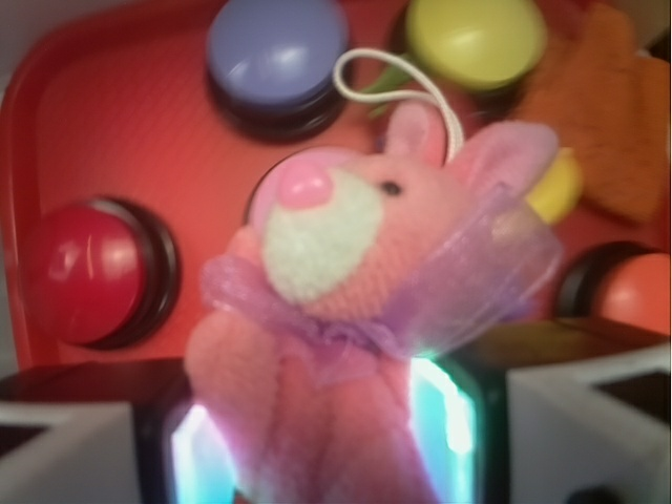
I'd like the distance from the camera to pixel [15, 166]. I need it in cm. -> approx. 19.9 centimeters
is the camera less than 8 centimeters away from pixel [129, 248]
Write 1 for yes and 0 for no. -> 0
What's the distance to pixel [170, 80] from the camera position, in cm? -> approx. 21.1 centimeters
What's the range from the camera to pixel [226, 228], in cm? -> approx. 19.9 centimeters
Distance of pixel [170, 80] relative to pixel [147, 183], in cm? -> approx. 6.8 centimeters
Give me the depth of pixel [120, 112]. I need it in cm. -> approx. 20.9 centimeters
